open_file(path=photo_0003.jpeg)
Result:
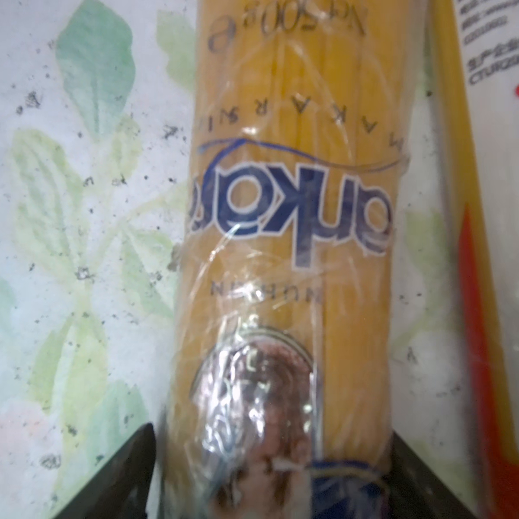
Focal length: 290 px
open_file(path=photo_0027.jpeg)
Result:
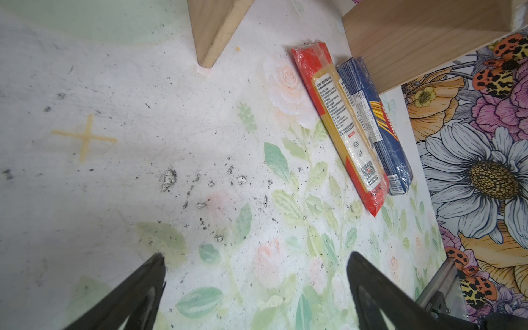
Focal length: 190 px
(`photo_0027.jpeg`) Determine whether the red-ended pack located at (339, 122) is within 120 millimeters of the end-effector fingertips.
no
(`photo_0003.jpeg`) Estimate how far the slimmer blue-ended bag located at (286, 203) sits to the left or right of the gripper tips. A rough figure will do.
About 7 millimeters right.
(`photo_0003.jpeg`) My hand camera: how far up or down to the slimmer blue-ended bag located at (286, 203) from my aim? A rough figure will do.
Nudge it 71 millimeters up.
